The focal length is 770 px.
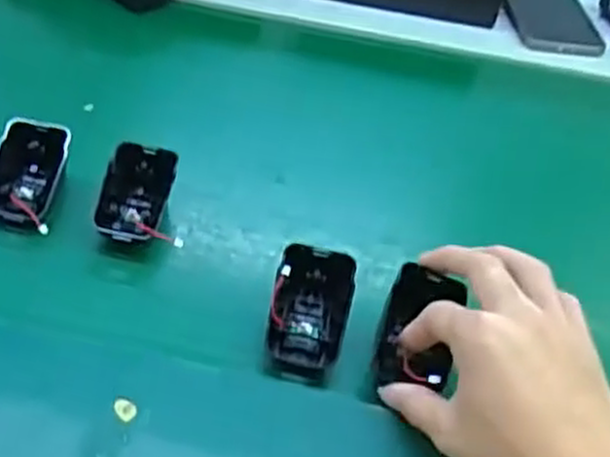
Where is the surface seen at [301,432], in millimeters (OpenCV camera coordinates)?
(-3, 108, 412)

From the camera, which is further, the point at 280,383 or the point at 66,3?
the point at 66,3

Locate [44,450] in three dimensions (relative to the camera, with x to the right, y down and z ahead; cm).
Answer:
(-13.4, 11.5, 38.8)

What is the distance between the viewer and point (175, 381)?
1.405ft

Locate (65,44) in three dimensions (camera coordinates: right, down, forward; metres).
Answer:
(-0.265, -0.205, 0.832)

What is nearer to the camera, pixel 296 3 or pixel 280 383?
pixel 280 383

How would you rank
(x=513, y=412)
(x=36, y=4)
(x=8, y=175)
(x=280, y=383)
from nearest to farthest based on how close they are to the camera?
(x=513, y=412), (x=280, y=383), (x=8, y=175), (x=36, y=4)

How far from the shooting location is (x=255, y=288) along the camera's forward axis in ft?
1.593

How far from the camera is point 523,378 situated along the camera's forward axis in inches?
14.01

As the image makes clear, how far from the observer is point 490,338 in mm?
367

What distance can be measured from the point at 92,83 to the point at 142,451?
54.6 cm

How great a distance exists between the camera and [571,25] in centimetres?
78.6

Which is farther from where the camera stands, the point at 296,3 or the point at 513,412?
the point at 296,3

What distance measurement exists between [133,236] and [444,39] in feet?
1.386

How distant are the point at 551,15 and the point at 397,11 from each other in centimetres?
15.7

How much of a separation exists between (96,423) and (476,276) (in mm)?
212

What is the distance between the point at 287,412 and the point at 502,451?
0.381 ft

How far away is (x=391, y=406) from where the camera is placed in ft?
1.399

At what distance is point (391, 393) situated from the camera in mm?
428

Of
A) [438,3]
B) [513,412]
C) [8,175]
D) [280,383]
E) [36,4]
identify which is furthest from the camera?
[36,4]

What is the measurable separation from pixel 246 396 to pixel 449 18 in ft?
1.557

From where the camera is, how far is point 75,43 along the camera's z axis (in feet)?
2.711

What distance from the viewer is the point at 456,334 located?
0.380 metres
